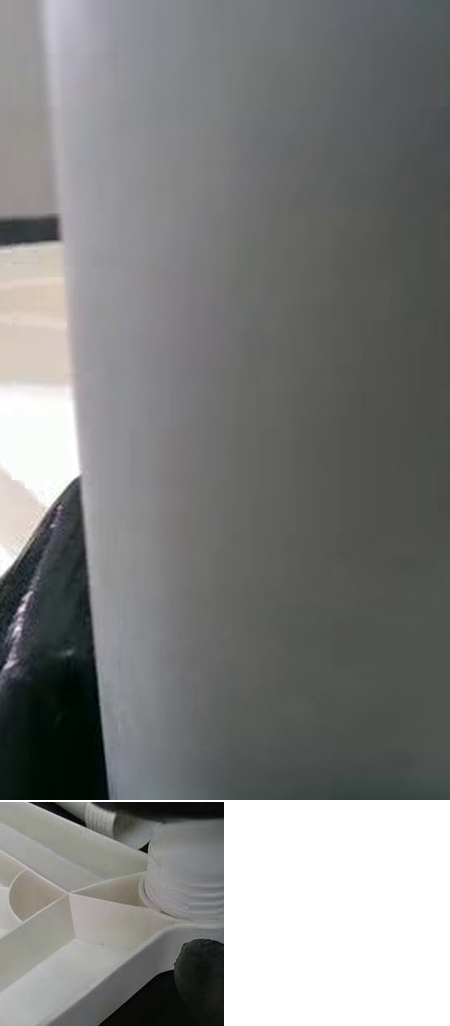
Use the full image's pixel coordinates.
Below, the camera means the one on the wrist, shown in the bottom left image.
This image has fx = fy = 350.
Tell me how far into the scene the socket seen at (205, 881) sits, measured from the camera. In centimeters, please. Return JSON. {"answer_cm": 14.4}
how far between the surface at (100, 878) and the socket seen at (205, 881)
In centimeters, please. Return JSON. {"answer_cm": 9.1}
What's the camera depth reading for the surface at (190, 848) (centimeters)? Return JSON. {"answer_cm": 13.7}
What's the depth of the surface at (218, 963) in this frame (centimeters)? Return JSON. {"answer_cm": 8.5}
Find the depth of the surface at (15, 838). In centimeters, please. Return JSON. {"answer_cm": 26.3}
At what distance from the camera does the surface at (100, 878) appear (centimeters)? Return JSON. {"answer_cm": 22.3}
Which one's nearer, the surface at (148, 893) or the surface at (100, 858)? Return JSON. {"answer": "surface at (148, 893)"}
